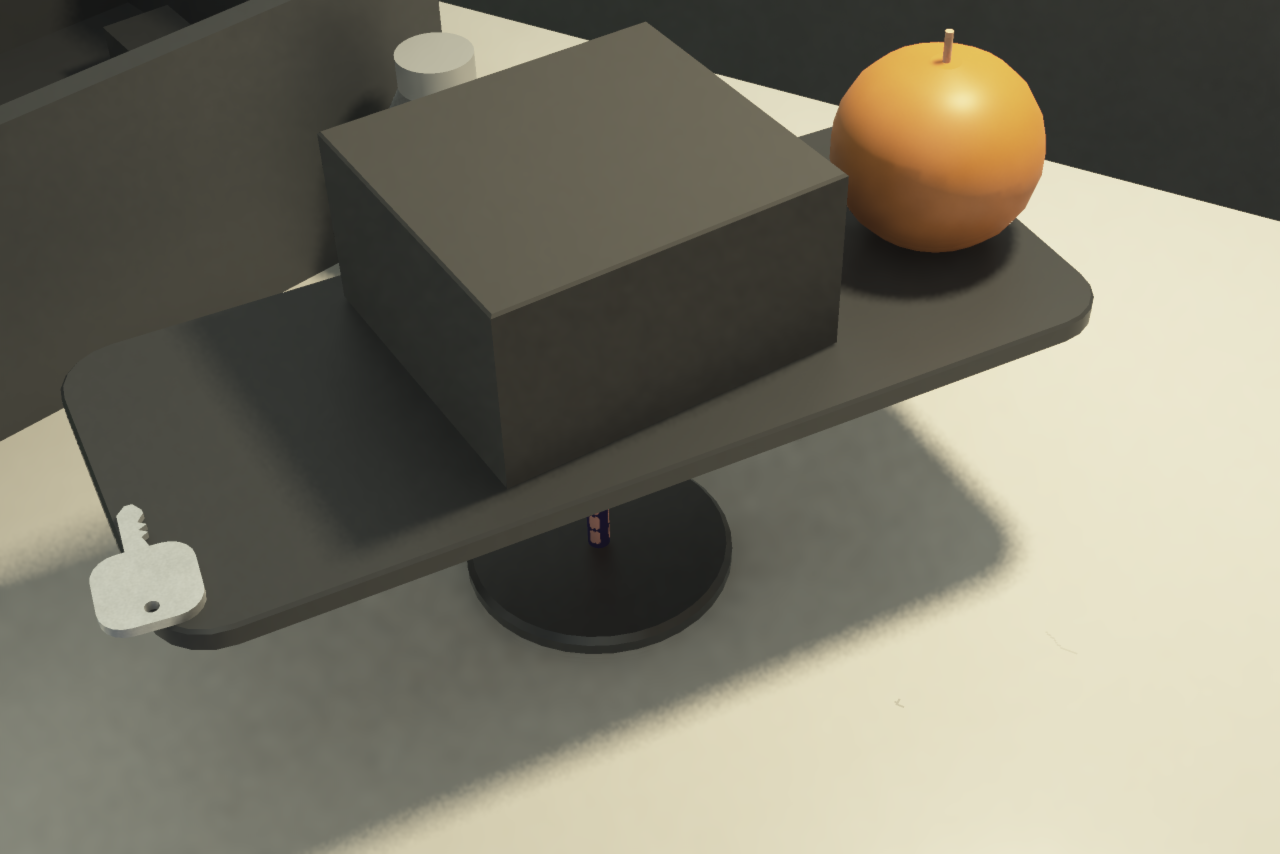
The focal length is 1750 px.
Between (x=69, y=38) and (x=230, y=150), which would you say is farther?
(x=69, y=38)

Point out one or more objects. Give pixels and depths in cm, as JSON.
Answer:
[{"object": "box", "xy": [584, 245], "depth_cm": 45.8}]

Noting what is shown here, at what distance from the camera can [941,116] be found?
512mm

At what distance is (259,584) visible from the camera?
1.488 feet

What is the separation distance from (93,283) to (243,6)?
0.376 feet

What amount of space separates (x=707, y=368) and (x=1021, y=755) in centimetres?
15.4

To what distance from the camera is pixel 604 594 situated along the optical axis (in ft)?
1.869

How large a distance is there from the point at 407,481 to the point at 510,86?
124 millimetres

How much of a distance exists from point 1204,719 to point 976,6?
68.9 centimetres

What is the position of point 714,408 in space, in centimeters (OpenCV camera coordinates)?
(2.1, -0.5, 50.1)

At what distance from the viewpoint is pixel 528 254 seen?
1.495 ft

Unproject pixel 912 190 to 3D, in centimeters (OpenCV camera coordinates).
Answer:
(8.1, -7.0, 51.8)

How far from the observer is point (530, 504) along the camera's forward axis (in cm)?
47.4

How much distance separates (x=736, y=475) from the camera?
24.46 inches

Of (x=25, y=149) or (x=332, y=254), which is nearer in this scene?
(x=25, y=149)

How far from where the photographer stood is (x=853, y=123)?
52.7 centimetres

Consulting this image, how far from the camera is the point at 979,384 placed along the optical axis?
25.80 inches

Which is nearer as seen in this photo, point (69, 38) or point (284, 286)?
point (284, 286)
